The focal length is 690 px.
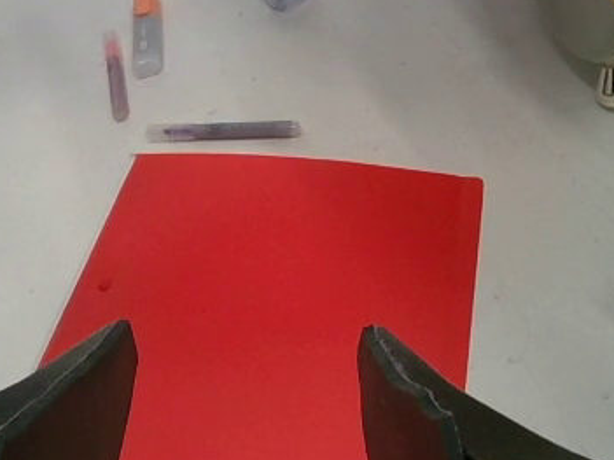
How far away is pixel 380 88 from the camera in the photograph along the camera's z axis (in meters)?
0.515

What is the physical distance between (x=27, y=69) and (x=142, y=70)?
0.126 m

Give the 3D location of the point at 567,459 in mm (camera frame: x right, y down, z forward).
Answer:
(31, 27, 80)

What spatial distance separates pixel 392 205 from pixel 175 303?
0.148 m

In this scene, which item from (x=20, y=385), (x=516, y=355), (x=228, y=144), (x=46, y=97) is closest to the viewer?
(x=20, y=385)

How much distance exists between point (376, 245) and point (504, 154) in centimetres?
10.8

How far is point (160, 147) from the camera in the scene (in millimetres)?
523

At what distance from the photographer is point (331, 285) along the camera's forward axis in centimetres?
40.4

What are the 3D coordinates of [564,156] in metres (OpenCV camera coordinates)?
(0.161, -0.046, 0.441)

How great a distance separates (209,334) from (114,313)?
6.4 cm

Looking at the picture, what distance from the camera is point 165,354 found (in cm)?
39.0

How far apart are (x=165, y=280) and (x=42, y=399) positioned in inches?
13.02

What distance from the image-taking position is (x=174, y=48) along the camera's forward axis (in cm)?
60.2

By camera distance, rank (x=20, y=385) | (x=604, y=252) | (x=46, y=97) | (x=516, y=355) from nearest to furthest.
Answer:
(x=20, y=385)
(x=516, y=355)
(x=604, y=252)
(x=46, y=97)

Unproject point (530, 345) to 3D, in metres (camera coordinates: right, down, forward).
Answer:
(0.118, 0.061, 0.365)

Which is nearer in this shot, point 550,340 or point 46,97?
point 550,340

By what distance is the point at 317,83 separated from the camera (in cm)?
53.4

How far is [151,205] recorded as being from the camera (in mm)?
464

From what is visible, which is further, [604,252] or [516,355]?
[604,252]

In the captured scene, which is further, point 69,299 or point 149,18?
point 149,18

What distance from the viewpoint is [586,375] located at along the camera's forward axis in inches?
13.73

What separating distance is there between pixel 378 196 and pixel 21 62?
39.7cm

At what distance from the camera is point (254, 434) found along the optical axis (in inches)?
13.89
